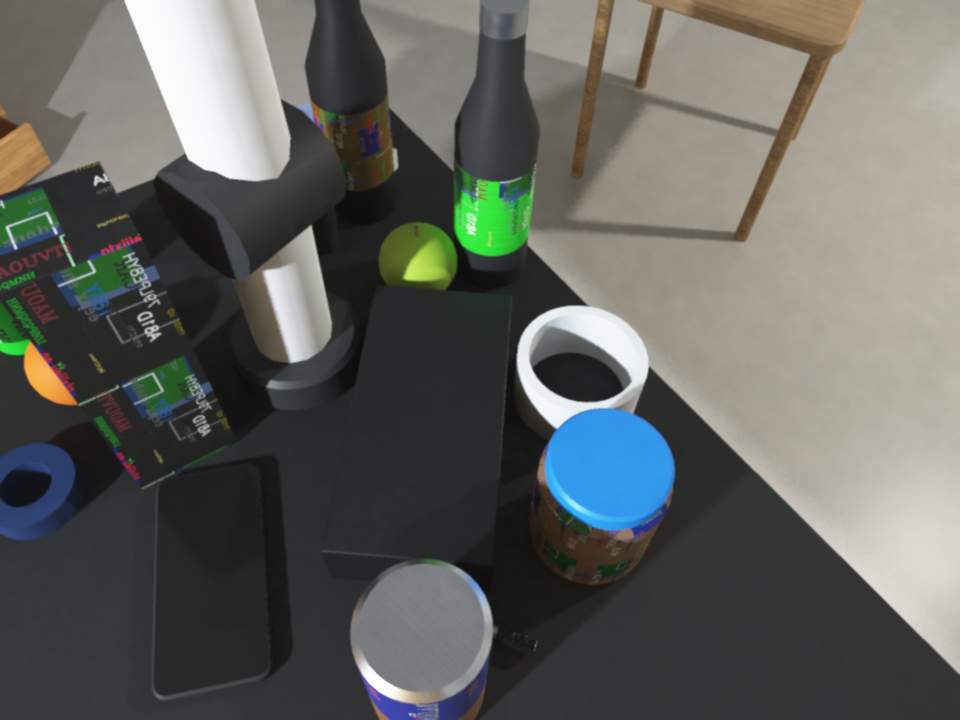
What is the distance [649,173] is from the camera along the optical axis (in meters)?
1.721

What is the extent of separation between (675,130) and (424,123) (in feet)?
1.943

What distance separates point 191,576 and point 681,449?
33.9cm

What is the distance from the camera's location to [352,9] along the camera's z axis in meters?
0.527

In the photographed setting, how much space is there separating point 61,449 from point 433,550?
266mm

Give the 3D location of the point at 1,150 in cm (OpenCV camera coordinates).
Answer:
(-96.5, -42.2, 154.7)

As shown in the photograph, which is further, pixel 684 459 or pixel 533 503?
pixel 684 459

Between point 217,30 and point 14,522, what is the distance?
33.6 centimetres

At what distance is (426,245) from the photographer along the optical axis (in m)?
0.581

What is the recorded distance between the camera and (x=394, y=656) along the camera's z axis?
345mm

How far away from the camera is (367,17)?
204.6 cm

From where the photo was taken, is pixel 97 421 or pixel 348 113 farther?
pixel 348 113

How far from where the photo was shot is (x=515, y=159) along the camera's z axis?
0.524 metres

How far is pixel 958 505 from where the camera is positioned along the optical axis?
1271 mm

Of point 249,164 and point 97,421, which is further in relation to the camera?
point 97,421

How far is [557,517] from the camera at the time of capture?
1.421ft

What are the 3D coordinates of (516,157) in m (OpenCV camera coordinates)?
(0.025, -0.138, 0.523)
